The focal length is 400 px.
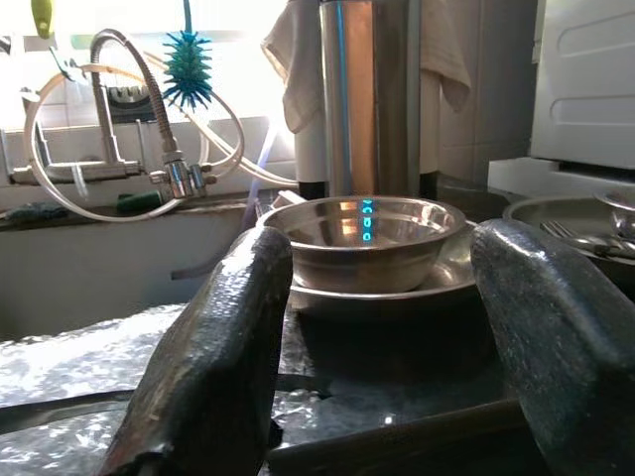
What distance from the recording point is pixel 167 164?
441 mm

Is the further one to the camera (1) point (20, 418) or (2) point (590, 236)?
(2) point (590, 236)

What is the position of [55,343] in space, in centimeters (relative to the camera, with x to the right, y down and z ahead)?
(-12.8, 5.3, 19.3)

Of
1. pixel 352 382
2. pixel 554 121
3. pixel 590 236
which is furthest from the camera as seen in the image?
pixel 554 121

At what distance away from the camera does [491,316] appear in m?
0.09

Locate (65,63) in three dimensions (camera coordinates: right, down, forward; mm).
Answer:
(-342, -233, 539)

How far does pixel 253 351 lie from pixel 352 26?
1.344ft

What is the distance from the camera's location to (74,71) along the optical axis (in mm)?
544

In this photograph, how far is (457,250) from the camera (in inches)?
10.31

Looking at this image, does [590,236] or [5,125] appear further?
[5,125]

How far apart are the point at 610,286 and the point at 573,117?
1.729 feet

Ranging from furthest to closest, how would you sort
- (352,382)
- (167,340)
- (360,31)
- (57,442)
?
(360,31), (352,382), (57,442), (167,340)

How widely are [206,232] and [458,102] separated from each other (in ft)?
1.36

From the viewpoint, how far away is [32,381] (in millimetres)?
166

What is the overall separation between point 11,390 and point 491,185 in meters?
0.64

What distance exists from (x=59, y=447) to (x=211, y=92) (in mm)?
394

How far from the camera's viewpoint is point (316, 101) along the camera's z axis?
19.59 inches

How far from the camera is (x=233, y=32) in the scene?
614 mm

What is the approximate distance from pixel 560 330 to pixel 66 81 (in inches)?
26.55

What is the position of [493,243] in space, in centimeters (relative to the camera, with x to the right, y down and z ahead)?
(3.9, 0.2, 8.7)

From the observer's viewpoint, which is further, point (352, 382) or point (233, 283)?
point (352, 382)

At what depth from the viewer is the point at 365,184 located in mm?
442

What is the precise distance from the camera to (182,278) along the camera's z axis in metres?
0.62
